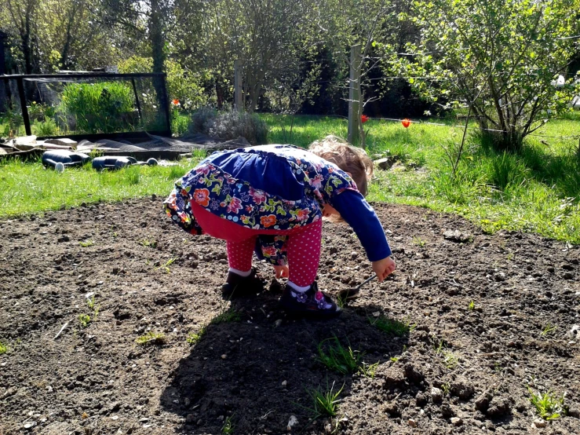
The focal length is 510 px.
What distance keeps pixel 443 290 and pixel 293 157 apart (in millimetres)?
1231

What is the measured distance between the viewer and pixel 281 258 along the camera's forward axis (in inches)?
106

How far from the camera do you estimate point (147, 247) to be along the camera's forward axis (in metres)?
3.58

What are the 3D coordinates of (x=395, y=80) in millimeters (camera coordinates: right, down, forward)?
(2875, -3716, 13922)

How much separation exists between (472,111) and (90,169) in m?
4.89

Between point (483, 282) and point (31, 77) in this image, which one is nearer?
point (483, 282)

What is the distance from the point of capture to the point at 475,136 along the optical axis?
6465 mm

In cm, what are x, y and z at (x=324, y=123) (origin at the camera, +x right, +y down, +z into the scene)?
(87, -235, 1288)

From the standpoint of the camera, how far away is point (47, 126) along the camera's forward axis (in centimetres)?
934

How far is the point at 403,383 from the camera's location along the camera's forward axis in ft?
6.61

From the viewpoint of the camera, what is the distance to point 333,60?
14.2 meters

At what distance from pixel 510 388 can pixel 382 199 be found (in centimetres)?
303

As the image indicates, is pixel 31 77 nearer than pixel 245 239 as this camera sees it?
No

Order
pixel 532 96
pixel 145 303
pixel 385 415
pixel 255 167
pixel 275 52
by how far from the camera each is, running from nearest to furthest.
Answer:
pixel 385 415
pixel 255 167
pixel 145 303
pixel 532 96
pixel 275 52

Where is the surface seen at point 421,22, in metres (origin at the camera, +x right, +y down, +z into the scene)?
(1.56, -2.31, 6.08)

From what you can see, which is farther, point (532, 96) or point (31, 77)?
point (31, 77)

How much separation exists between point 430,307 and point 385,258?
0.60 meters

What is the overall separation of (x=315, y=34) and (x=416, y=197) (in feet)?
30.5

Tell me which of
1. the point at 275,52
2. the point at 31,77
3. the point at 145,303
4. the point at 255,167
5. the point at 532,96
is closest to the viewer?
the point at 255,167

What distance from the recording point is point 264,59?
1189 cm

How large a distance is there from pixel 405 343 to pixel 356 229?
0.57 meters

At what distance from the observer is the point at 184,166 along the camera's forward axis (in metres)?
6.88

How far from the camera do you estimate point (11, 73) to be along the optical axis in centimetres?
1967
